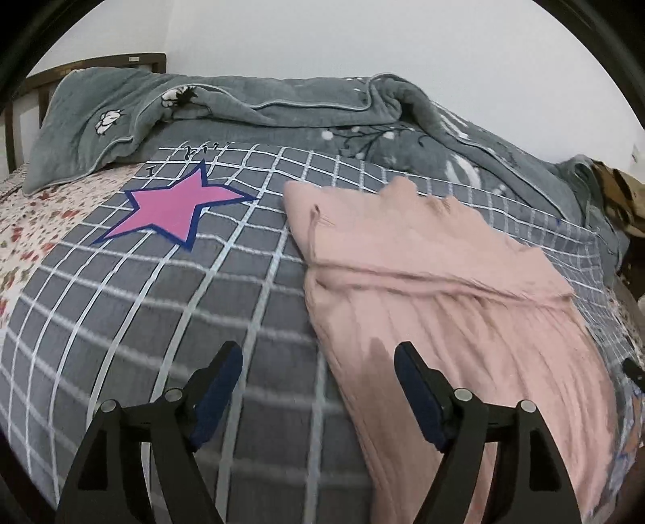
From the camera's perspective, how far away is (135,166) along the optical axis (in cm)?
34.7

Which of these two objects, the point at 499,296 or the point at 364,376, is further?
the point at 499,296

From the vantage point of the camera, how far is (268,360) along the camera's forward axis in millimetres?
128

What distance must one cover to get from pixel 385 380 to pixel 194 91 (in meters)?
0.490

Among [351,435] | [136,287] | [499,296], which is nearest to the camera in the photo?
[351,435]

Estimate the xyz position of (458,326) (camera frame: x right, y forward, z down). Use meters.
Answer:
(0.099, 0.153, 0.032)

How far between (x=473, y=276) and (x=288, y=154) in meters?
0.291

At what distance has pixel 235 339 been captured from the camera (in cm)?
13.2

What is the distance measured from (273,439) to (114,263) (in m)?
0.182

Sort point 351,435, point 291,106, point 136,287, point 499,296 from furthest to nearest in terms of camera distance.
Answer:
point 291,106, point 499,296, point 136,287, point 351,435

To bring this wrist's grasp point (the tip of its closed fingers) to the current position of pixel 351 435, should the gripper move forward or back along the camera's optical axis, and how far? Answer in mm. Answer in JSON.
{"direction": "back", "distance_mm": 26}

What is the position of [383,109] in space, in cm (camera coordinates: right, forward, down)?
(12.0, 36.7, -31.6)

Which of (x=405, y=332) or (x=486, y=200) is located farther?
(x=486, y=200)

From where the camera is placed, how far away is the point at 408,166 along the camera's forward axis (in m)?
0.392

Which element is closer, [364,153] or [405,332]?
[405,332]

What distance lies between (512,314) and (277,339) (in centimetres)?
20.7

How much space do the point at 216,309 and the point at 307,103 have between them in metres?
0.402

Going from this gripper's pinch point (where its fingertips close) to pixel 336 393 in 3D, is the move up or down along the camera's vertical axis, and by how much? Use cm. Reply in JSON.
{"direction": "down", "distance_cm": 2.4}

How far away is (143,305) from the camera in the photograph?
0.133 m

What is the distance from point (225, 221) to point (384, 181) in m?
0.269

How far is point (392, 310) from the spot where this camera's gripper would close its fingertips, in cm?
5.8

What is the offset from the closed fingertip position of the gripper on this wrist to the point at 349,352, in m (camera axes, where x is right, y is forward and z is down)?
(0.017, 0.001, 0.005)

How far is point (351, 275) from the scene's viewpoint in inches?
6.59

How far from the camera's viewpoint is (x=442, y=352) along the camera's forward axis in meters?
0.136

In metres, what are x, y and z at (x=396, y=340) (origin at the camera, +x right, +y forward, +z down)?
(0.046, 0.140, 0.036)

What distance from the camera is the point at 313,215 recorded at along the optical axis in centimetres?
19.8

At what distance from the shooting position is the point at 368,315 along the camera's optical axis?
0.151 m
